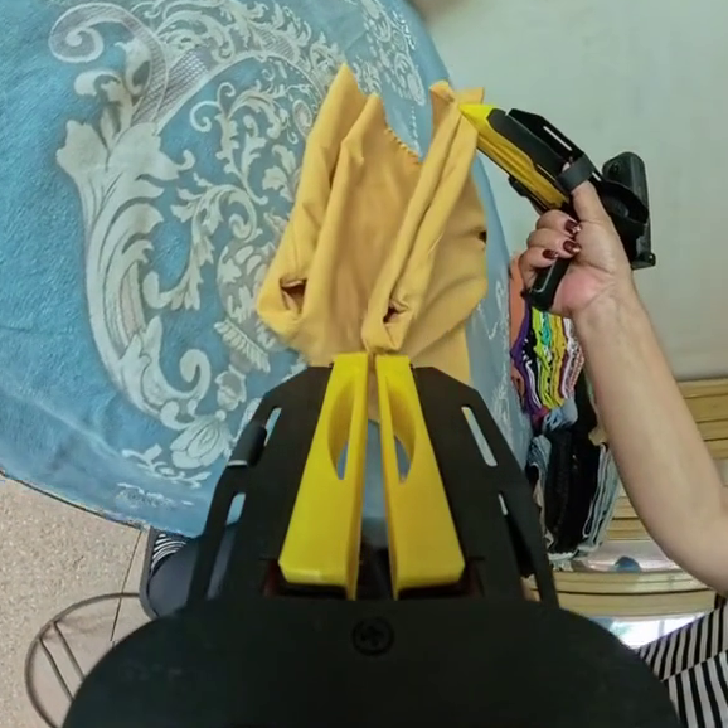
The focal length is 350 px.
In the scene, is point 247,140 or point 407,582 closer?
point 407,582

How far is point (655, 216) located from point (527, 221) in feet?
2.090

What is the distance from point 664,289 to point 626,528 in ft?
5.180

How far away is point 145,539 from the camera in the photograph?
0.826m

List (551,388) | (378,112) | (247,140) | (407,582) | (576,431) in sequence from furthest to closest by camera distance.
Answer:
(576,431)
(551,388)
(378,112)
(247,140)
(407,582)

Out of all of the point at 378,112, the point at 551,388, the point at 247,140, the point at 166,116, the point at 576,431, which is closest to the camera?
the point at 166,116

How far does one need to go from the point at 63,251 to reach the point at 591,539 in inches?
76.19

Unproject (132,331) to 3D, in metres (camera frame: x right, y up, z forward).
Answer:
(-0.140, 0.020, 0.188)

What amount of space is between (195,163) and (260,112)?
0.375 ft

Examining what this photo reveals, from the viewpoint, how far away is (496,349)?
1179mm

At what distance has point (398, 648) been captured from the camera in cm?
4.5

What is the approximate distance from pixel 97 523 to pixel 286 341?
2.874ft

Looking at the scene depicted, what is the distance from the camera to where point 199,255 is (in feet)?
0.784

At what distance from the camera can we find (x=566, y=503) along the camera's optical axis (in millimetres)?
1477

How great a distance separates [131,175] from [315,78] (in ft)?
1.107

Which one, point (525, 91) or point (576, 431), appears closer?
point (525, 91)

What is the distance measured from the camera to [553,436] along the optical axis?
179.1cm

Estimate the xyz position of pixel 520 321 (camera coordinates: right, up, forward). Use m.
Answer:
(0.688, 0.188, 1.457)

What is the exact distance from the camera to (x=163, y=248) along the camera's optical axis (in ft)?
0.694

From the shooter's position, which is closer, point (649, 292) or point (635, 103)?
point (635, 103)

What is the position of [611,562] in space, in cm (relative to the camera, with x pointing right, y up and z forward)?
(166.7, -133.4, 179.9)

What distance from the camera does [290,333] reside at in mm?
299

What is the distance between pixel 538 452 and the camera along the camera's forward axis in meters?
1.749
